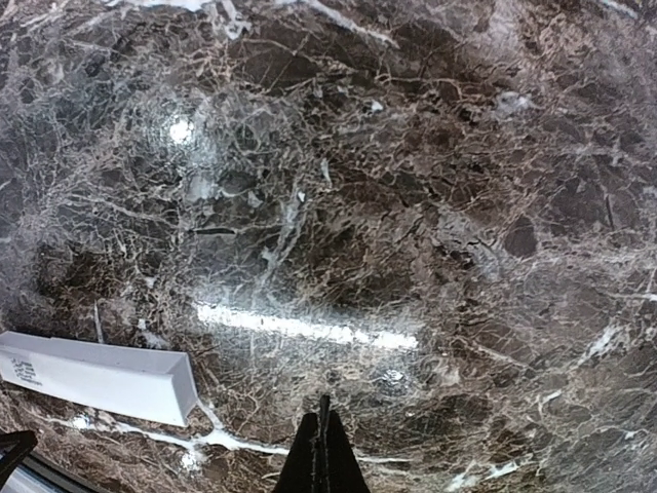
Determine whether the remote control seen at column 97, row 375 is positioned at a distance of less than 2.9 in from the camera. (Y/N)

N

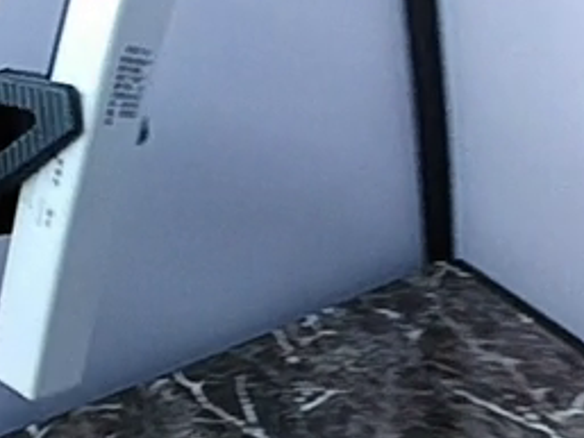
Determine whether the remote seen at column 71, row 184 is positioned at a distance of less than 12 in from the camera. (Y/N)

Y

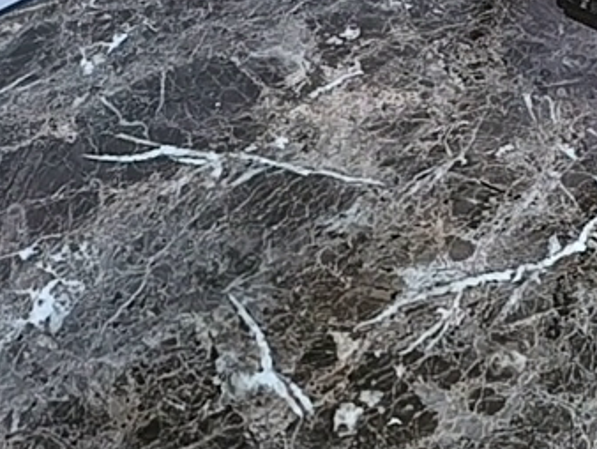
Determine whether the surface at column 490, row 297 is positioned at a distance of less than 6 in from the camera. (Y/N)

N

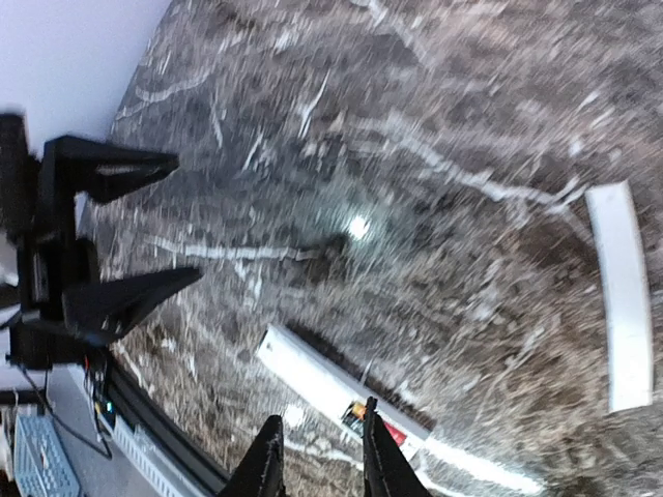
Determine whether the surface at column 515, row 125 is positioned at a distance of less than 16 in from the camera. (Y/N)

Y

